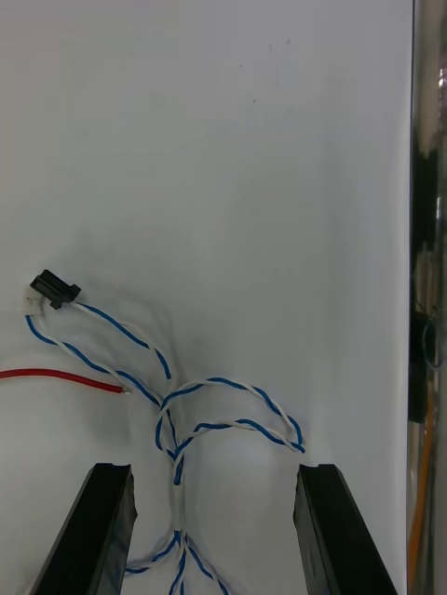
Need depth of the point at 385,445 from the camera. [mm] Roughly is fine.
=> 115mm.
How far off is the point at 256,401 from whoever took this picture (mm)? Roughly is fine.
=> 112mm.
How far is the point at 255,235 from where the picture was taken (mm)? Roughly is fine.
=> 100mm.
